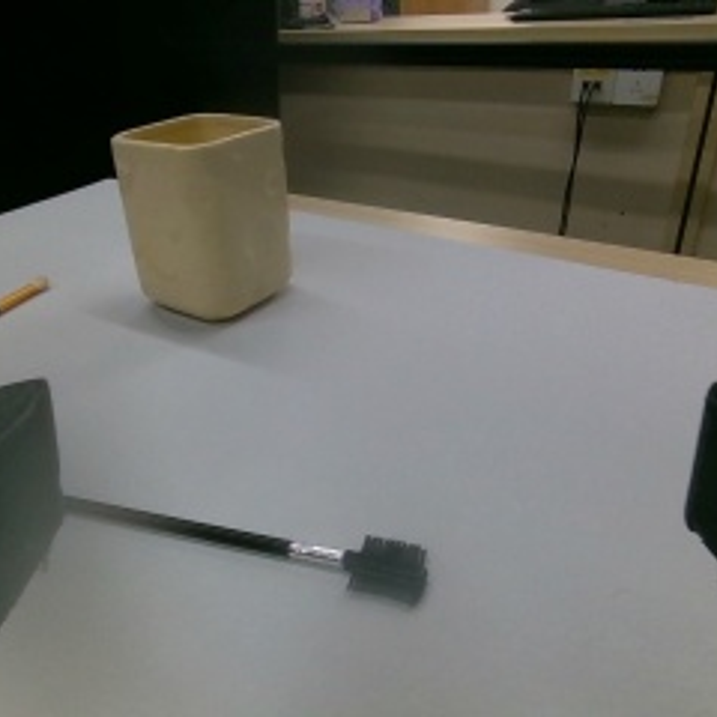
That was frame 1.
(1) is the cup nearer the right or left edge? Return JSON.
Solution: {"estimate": "left"}
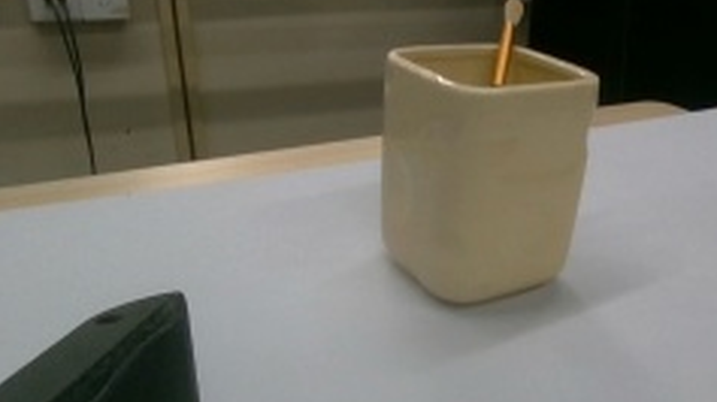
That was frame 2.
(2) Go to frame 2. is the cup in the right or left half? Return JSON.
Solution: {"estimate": "right"}
